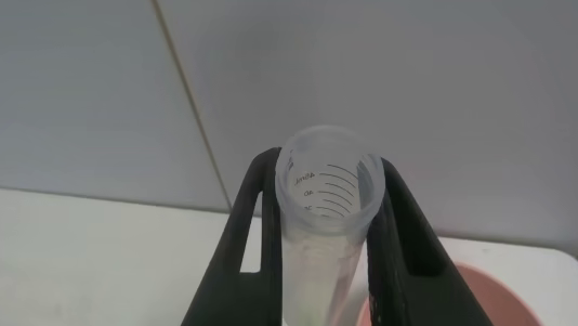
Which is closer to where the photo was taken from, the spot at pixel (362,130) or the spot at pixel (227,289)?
The spot at pixel (227,289)

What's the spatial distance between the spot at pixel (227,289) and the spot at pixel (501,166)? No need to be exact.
Approximately 0.28 metres

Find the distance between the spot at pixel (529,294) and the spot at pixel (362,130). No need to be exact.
Approximately 0.25 metres

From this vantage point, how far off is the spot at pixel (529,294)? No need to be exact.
Approximately 0.34 metres

